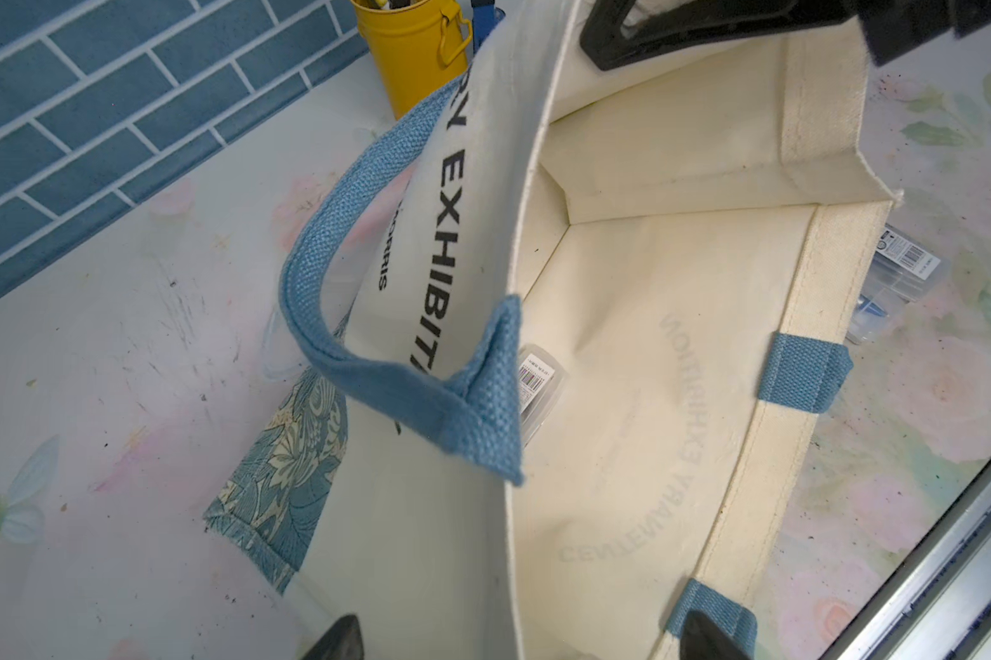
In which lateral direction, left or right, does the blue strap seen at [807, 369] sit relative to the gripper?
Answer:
Right.
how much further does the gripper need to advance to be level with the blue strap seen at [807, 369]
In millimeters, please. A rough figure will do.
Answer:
148 mm.
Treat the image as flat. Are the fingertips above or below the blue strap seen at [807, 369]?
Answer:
Below.
